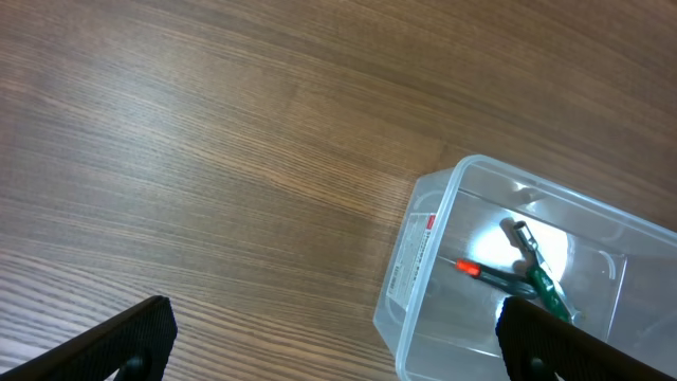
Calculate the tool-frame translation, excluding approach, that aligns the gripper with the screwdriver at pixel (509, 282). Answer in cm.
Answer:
18.5 centimeters to the right / 17.9 centimeters down
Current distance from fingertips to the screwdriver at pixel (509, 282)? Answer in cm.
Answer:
33.9 centimeters
